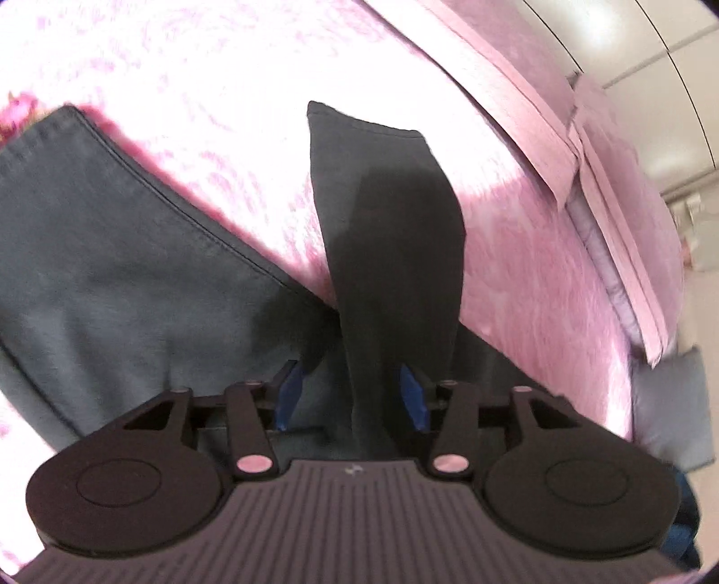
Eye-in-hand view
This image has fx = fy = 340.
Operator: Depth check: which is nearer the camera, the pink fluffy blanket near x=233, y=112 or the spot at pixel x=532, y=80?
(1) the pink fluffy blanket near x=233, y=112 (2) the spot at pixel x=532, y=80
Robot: (1) the pink fluffy blanket near x=233, y=112
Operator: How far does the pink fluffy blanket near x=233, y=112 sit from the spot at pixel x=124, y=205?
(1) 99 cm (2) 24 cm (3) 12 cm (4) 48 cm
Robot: (3) 12 cm
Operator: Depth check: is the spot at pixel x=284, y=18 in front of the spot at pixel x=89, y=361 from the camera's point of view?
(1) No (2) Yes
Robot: (1) No
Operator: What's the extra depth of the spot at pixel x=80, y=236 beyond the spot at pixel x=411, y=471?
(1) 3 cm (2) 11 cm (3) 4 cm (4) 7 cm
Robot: (4) 7 cm
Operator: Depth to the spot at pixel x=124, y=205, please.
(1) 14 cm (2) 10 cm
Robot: (1) 14 cm
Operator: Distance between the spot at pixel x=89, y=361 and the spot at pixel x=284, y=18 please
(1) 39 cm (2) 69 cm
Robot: (1) 39 cm
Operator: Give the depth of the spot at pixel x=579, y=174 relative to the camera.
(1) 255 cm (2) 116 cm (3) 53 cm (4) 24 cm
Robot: (3) 53 cm
